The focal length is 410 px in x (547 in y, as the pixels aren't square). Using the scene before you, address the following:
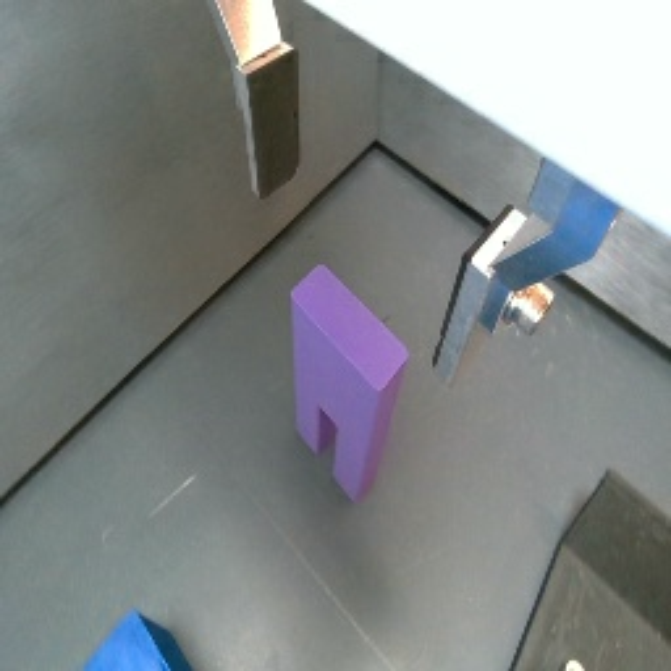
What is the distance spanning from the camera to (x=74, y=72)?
239mm

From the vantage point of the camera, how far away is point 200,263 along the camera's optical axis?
29.1cm

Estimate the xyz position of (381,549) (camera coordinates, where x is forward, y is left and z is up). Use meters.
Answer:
(0.231, -0.030, -0.089)

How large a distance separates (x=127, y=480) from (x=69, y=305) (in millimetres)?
86

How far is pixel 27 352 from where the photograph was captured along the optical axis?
0.767 ft

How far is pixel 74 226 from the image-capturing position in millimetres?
244

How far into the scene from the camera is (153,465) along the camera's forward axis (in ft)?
0.814

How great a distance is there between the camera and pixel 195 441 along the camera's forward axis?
25.6 centimetres

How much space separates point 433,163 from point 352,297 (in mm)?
223

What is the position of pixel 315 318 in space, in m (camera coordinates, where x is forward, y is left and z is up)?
(0.176, 0.005, 0.006)

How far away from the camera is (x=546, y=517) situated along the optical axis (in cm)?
24.2

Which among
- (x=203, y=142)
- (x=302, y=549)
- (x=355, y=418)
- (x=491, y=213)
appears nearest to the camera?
(x=355, y=418)

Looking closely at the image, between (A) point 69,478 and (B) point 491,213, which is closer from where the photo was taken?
(A) point 69,478

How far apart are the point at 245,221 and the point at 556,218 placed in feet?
0.823

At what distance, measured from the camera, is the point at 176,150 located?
277 mm

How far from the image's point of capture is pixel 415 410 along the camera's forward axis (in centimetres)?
27.1

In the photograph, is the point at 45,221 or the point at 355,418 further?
the point at 45,221

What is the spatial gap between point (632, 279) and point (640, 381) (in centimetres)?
5.6

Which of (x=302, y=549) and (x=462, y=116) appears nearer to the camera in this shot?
(x=302, y=549)

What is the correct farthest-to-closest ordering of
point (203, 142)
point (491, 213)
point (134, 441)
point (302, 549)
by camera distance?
point (491, 213)
point (203, 142)
point (134, 441)
point (302, 549)

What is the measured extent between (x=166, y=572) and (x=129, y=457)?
60 mm

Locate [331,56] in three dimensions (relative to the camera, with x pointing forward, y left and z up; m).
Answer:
(0.349, -0.003, 0.181)

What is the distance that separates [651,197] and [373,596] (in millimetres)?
201
